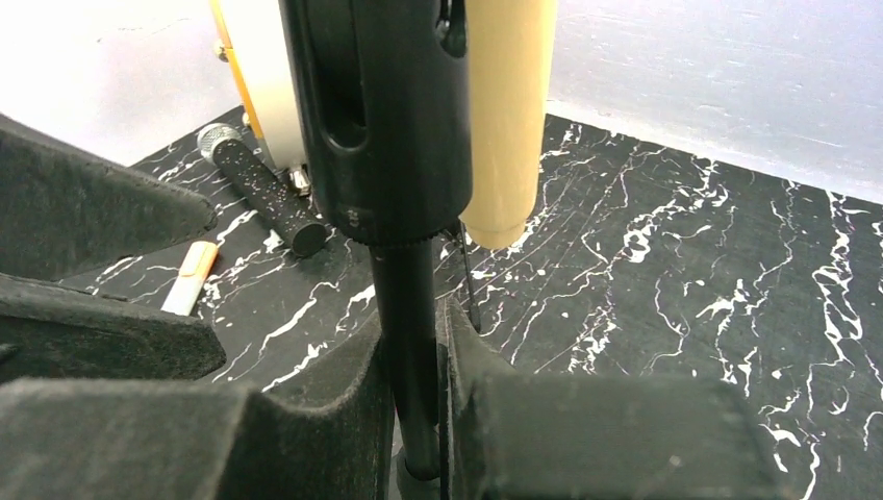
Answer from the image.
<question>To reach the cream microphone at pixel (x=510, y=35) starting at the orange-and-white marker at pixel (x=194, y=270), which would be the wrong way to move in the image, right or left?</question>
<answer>Left.</answer>
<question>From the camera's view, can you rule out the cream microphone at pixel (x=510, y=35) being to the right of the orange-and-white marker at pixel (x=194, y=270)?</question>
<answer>No.</answer>
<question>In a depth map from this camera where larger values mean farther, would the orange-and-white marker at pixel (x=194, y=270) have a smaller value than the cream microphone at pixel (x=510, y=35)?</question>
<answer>No.</answer>
